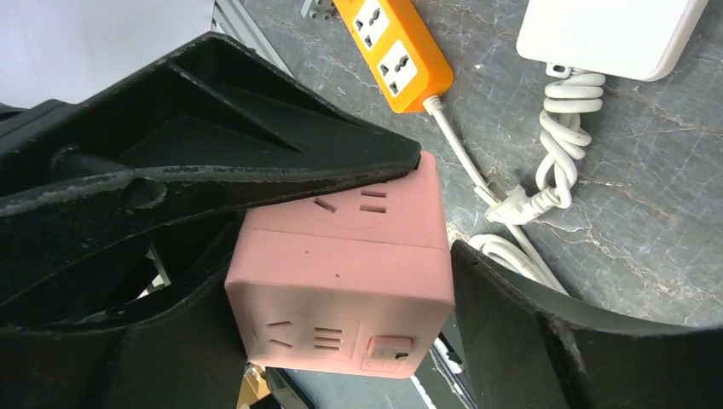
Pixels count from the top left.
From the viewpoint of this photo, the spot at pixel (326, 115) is 4.8 in away.
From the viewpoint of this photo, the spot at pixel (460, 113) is 11.8 in away.
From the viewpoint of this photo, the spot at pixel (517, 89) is 10.3 in away.
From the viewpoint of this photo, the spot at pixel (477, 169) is 11.8 in away.
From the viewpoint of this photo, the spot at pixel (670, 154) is 8.1 in away.
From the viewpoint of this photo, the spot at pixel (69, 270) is 4.0 in away.
